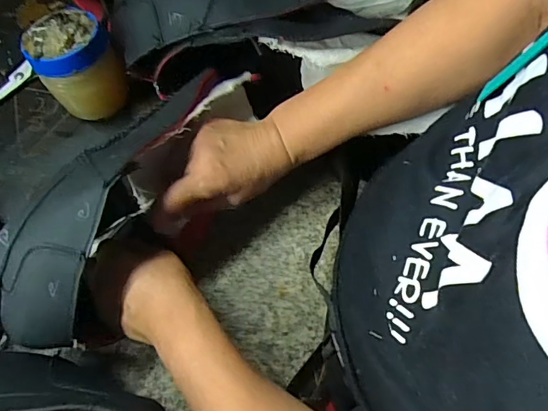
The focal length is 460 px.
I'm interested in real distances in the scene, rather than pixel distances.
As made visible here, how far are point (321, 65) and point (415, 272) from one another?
0.662 feet

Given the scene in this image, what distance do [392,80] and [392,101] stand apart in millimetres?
16

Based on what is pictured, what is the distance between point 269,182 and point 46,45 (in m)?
0.239

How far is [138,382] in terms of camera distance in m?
0.411

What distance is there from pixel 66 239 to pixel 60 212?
23 millimetres

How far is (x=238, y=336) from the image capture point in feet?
1.387

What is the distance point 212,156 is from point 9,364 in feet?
0.717

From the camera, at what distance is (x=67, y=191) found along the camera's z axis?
0.343 m

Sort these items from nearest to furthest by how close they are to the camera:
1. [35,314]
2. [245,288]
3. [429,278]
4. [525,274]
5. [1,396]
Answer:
[525,274] < [429,278] < [1,396] < [35,314] < [245,288]

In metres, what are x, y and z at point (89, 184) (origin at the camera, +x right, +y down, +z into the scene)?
(-0.133, -0.015, 0.330)

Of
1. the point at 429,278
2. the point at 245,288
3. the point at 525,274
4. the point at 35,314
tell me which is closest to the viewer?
the point at 525,274

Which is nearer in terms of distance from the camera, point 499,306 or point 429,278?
point 499,306

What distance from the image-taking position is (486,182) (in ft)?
0.767

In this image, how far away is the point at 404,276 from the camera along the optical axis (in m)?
0.267

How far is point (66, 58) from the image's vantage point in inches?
16.34

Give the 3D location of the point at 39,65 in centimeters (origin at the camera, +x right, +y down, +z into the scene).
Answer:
(-21.6, -12.9, 42.1)

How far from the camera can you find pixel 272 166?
1.261 ft

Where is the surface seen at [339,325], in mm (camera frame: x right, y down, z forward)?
(47, 87, 335)

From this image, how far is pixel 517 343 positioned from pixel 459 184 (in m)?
0.123

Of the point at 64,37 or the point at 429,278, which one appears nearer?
the point at 429,278

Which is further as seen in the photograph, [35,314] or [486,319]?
[35,314]

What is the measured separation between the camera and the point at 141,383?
0.411m

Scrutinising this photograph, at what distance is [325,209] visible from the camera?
0.458 metres
